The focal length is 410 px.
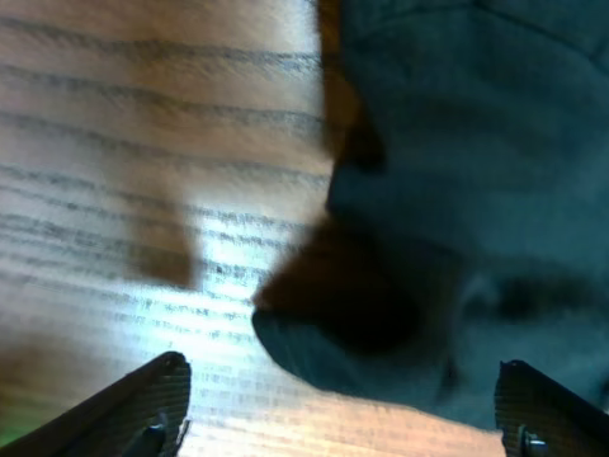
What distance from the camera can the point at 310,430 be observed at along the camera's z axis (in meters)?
0.146

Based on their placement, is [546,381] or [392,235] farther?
[392,235]

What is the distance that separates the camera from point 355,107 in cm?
10.1

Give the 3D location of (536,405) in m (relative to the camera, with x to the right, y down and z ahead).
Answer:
(0.043, 0.033, 0.073)

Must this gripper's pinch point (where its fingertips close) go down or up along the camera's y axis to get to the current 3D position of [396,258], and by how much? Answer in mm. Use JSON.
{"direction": "up", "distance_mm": 25}

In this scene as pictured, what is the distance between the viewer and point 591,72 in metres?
0.097

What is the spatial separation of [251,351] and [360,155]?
0.221 ft

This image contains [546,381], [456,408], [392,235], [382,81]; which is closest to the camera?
[546,381]

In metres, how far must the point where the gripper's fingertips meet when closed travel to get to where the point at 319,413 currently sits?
0.057

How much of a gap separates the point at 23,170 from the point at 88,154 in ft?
0.046

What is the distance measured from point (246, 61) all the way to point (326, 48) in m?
0.018

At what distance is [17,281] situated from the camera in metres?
0.108

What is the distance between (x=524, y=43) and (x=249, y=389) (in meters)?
0.125

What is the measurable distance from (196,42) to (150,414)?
0.076 metres

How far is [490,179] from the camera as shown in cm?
10.8

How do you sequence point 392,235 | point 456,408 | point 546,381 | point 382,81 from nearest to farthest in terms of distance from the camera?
point 546,381
point 382,81
point 392,235
point 456,408

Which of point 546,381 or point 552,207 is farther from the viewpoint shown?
point 552,207

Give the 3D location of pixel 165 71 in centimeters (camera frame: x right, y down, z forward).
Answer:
(-3.0, -3.4, 9.2)

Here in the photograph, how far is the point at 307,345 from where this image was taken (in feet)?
0.414

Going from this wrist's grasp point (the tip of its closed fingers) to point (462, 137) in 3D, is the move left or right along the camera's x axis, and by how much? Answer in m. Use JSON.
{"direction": "right", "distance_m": 0.031}

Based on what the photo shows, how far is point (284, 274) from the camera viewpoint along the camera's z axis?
11.8cm

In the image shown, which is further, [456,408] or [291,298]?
[456,408]

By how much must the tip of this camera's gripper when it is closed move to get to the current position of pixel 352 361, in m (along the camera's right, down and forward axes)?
(0.006, 0.008, 0.033)

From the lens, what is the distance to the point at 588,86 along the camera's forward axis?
9.8 centimetres

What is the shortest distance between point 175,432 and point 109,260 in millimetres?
45

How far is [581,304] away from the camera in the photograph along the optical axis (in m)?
0.131

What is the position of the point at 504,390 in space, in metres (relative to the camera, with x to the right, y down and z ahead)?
(0.045, 0.036, 0.088)
